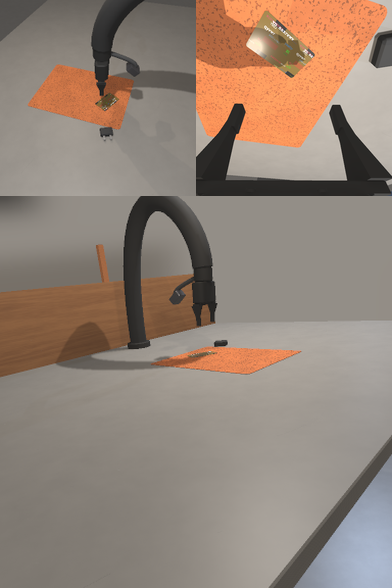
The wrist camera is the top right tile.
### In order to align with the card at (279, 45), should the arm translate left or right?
left

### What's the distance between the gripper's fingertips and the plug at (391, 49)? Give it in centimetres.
15.5

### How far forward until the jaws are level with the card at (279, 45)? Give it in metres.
0.095

